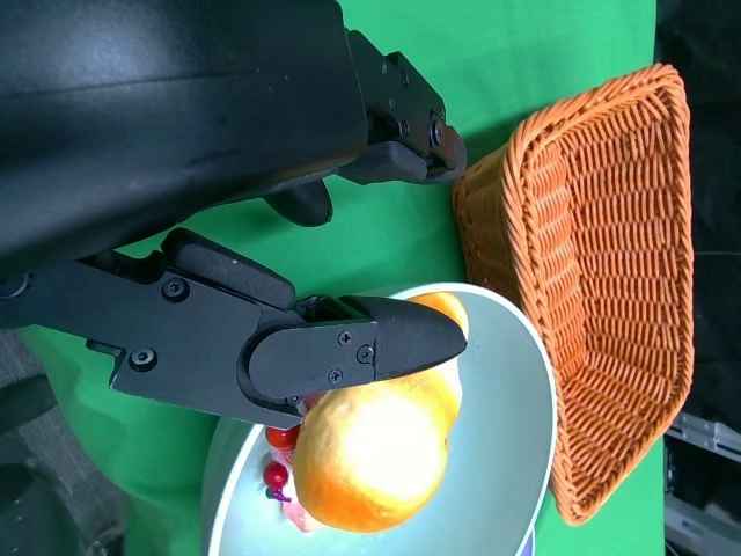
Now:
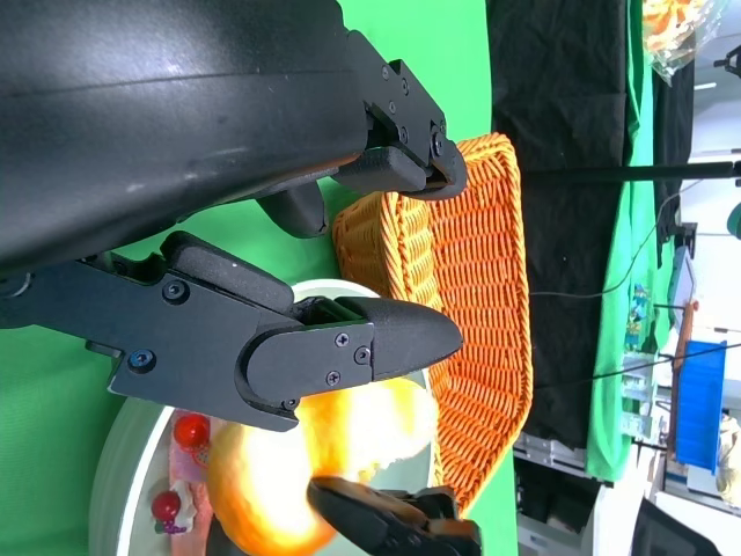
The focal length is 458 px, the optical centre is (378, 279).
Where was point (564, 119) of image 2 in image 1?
out of view
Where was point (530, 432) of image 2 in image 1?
[689, 411]
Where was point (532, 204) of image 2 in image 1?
[706, 147]
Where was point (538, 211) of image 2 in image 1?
[715, 153]
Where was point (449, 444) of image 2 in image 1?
[583, 427]
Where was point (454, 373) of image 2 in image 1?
[592, 348]
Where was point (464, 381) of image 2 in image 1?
[605, 358]
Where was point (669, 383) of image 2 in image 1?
out of view
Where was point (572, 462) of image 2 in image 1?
[739, 449]
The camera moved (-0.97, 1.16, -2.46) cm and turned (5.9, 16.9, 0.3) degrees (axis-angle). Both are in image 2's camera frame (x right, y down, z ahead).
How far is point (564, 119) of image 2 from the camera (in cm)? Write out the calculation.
Same point in image 1: out of view, so can't triangulate
Depth by eye ≈ 78.9 cm
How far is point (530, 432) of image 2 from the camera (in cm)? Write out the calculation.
Same point in image 1: (689, 411)
Lens distortion: small
Corrected for the turn = (689, 411) rotated by (-5.9, -16.9, -0.3) degrees = (528, 441)
Disparity in y = 441 - 432 = 9 px, too small to triangulate
Depth by eye ≈ 106.3 cm
